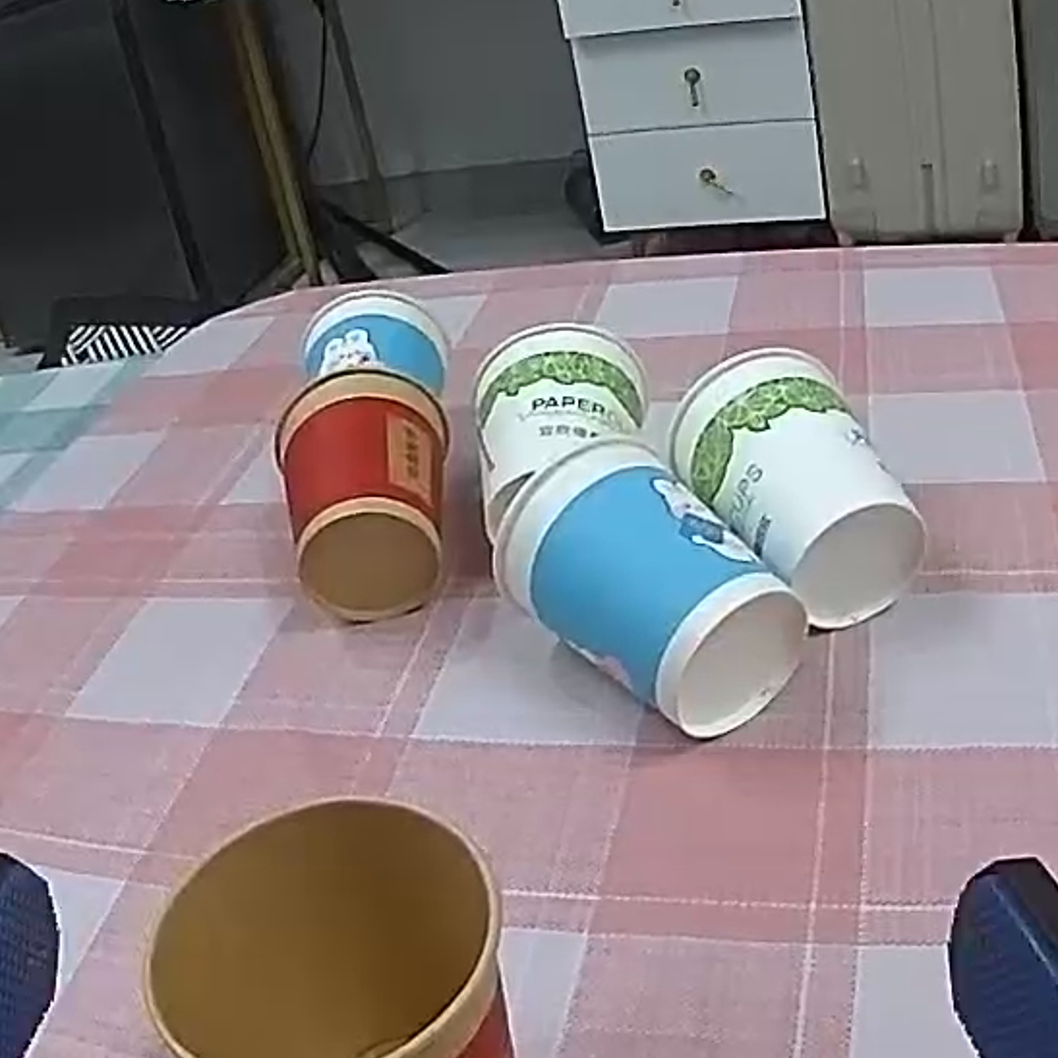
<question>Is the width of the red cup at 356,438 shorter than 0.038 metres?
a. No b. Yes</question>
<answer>a. No</answer>
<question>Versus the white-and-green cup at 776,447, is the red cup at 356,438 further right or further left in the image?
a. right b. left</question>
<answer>b. left</answer>
